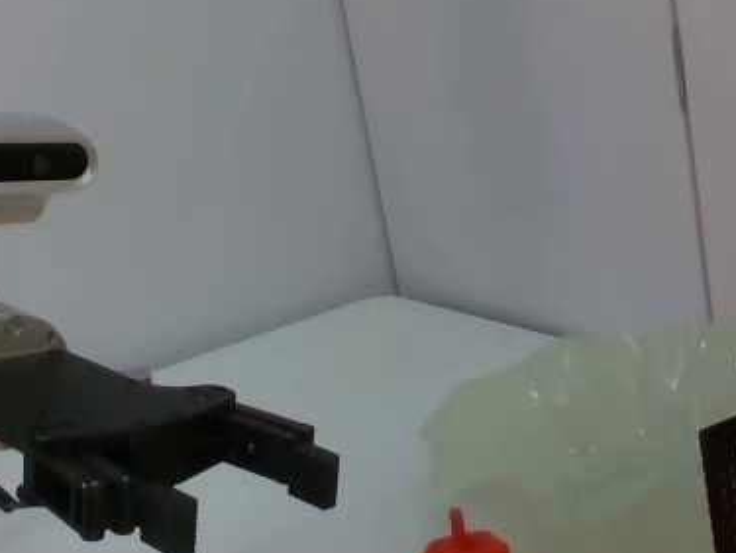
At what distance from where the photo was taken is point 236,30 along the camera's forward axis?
966mm

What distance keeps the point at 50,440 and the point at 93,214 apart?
1.841 feet

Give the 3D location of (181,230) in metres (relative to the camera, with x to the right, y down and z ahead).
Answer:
(-0.153, -0.038, 0.968)

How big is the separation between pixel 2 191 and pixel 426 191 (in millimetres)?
555

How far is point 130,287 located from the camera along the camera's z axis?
3.128 ft

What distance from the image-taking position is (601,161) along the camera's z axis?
2.529 feet

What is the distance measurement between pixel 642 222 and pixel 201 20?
0.40 meters

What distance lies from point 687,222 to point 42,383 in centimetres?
42.4

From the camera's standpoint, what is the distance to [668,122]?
0.71 meters

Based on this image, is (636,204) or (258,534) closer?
(258,534)

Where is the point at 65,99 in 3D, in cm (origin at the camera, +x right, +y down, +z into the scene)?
(-23.2, -13.7, 90.4)

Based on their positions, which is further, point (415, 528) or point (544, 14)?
point (544, 14)

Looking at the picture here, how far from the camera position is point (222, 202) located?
98.3cm

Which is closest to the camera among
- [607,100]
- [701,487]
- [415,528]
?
[701,487]

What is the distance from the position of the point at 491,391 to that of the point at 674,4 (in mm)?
238

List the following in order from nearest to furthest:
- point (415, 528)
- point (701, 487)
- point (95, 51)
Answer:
point (701, 487), point (415, 528), point (95, 51)

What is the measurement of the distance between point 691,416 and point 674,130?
0.558ft

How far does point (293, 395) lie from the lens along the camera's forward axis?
84.5cm

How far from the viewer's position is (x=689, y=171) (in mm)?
705

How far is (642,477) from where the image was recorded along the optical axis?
614mm

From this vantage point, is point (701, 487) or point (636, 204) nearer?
point (701, 487)

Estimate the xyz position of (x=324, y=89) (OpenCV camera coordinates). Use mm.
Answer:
(-37, -160, 1014)

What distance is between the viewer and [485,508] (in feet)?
1.97
